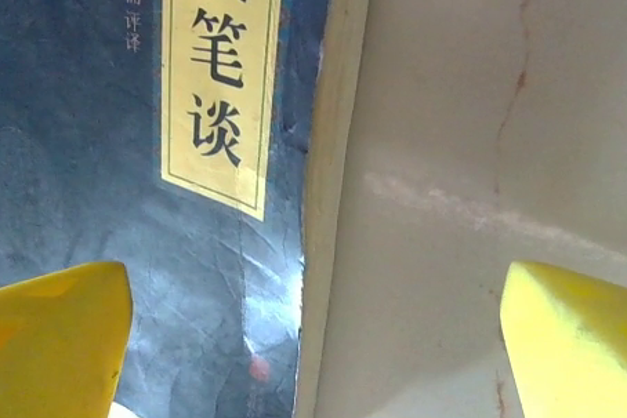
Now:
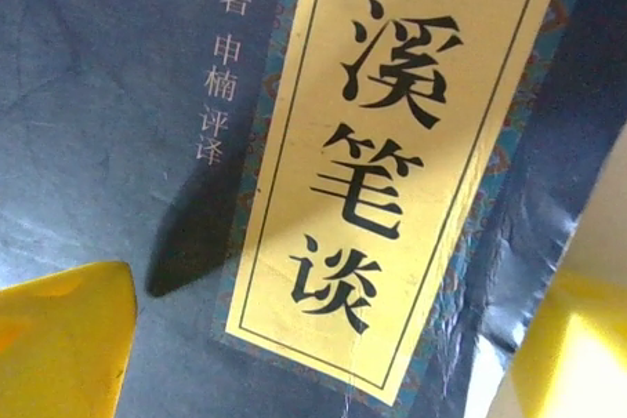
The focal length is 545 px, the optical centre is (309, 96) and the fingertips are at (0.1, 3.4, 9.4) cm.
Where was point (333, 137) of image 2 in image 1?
[196, 19]
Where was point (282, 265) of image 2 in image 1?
[184, 120]
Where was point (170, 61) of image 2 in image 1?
out of view
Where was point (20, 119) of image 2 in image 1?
[32, 38]
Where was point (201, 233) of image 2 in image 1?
[136, 102]
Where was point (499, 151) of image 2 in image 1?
[283, 9]
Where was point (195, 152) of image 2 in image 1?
[126, 44]
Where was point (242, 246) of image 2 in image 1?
[160, 109]
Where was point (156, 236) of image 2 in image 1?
[113, 109]
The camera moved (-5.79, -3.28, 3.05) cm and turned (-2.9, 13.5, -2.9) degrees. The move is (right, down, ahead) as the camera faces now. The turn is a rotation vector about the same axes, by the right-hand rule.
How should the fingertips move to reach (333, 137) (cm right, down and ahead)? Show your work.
Same point in image 1: (196, 19)
Lens distortion: small
Without the rotation = (196, 19) rotated by (2.9, -13.5, 2.9) degrees = (56, -27)
Disparity in x = 56 - 333 = -277 px
Pixels from centre = 56 - 309 = -253 px
Depth = (focal length × move right - pixels from centre × move ahead) / disparity = (545 × (-5.79) - (-253) × 3.05) / (-277) = (-3155.55 - (-771.65)) / (-277) = -2383.9 / (-277) = 8.6 cm
Right of the camera = (x - centre x) × depth / focal length = (333 - 309) × 8.6 / 545 = 0.4 cm
Down from the camera = (y - centre y) × depth / focal length = (137 - 96) × 8.6 / 545 = 0.6 cm
From the fingertips = (right, down, depth) - fingertips = (0.4, 0.6, 8.6) - (0.1, 3.4, 9.4) = (0.3, -2.8, -0.8) cm
If I closed now, would that point be between the fingertips? no
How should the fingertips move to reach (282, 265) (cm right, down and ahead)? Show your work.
Same point in image 1: (184, 120)
Lens distortion: small
Without the rotation = (184, 120) rotated by (2.9, -13.5, 2.9) degrees = (38, 83)
Disparity in x = 38 - 282 = -244 px
Pixels from centre = 38 - 309 = -271 px
Depth = (focal length × move right - pixels from centre × move ahead) / disparity = (545 × (-5.79) - (-271) × 3.05) / (-244) = (-3155.55 - (-826.55)) / (-244) = -2329 / (-244) = 9.5 cm
Right of the camera = (x - centre x) × depth / focal length = (282 - 309) × 9.5 / 545 = -0.5 cm
Down from the camera = (y - centre y) × depth / focal length = (265 - 96) × 9.5 / 545 = 2.9 cm
From the fingertips = (right, down, depth) - fingertips = (-0.5, 2.9, 9.5) - (0.1, 3.4, 9.4) = (-0.6, -0.5, 0.1) cm
If I closed now, would that point be between the fingertips? yes
